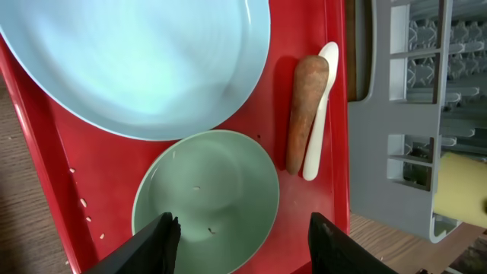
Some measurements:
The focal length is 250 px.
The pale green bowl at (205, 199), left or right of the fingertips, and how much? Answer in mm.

Left by 34 millimeters.

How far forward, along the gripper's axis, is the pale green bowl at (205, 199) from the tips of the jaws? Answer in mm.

Roughly 109 millimeters.

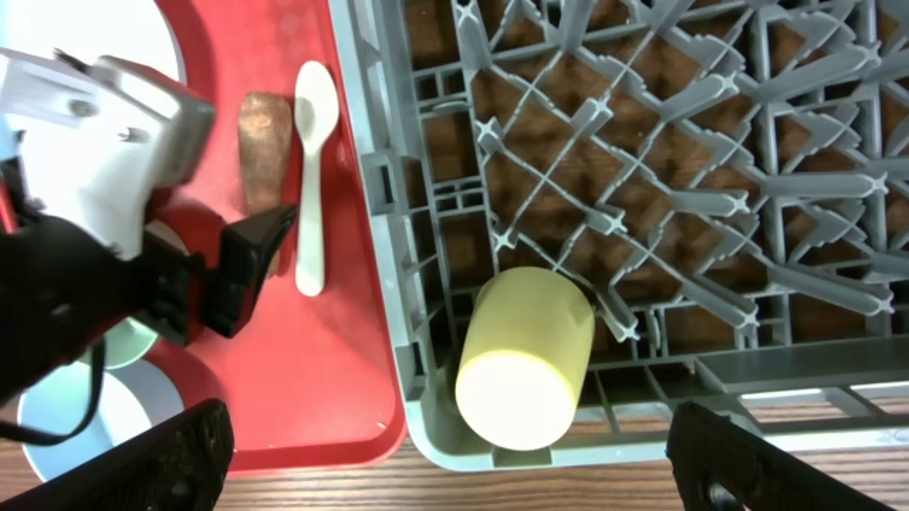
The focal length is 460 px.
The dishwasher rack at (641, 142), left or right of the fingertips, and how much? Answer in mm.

Right by 114 millimeters.

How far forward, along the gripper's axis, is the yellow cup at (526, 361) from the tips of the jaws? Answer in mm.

Roughly 95 millimeters.

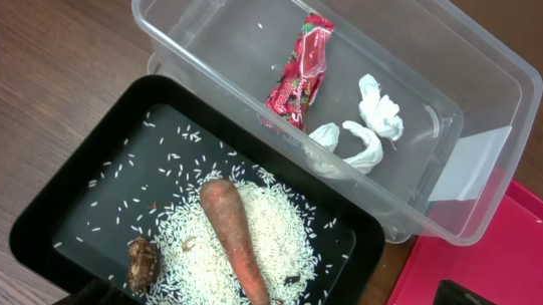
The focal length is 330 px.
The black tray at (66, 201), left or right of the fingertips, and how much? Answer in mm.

Left by 186 millimeters.

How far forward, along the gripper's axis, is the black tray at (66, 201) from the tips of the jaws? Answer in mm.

Roughly 178 millimeters.

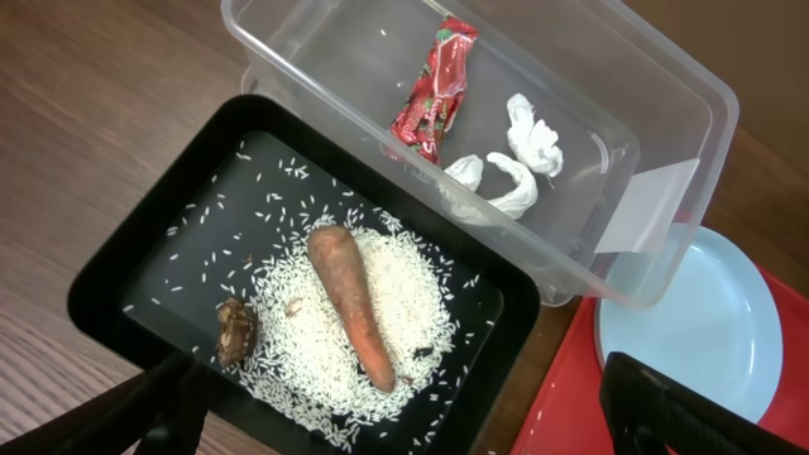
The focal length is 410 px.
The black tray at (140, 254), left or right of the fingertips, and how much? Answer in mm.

Left by 186 millimeters.

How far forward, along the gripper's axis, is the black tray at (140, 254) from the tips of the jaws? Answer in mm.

Roughly 179 millimeters.

